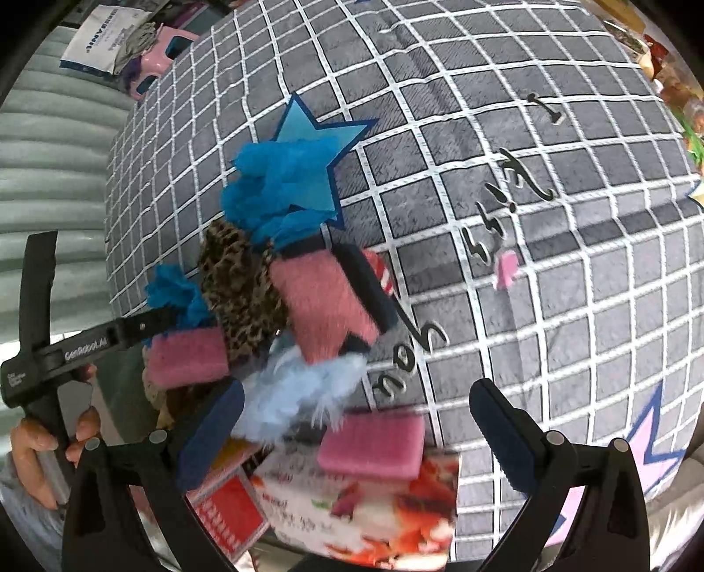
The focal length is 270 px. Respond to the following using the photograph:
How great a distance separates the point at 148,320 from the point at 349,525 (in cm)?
18.8

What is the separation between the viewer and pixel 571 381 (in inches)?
5.56

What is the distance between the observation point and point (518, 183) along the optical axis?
0.141 metres

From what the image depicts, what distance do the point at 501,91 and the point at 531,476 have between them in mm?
225

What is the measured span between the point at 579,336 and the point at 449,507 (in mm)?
140

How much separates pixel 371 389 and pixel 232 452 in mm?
133

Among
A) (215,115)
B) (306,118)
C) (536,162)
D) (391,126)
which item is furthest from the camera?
(215,115)

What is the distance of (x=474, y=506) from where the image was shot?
17.1cm

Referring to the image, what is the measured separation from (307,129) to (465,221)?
142 mm

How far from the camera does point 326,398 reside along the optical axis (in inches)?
6.51

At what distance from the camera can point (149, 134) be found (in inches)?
10.32

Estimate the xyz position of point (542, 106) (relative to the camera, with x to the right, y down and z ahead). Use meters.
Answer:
(0.136, -0.141, 0.123)

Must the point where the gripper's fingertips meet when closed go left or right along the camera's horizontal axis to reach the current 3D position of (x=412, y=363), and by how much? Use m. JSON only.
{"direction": "right", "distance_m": 0.038}

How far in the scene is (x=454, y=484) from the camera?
0.461 ft

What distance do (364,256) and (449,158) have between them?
0.091 metres

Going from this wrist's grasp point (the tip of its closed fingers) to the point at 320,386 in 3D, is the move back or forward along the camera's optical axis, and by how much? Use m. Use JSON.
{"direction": "forward", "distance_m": 0.033}

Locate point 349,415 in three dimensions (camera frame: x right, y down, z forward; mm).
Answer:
(-5, 89, 197)

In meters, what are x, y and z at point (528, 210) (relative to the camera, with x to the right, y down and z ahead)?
(0.111, -0.058, 0.141)

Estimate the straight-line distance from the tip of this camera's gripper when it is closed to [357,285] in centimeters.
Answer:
4.6

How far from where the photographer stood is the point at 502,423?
7.6cm

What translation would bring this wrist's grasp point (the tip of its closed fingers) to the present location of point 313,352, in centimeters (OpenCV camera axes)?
(-2.4, -0.9, 1.2)

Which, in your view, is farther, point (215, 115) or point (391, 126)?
point (215, 115)

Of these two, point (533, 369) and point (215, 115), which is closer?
point (533, 369)

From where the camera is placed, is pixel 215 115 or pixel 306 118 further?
pixel 215 115

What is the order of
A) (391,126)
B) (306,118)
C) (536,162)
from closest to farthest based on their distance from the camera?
(536,162) → (391,126) → (306,118)

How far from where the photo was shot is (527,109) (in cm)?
12.8

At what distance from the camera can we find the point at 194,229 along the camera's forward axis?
237mm
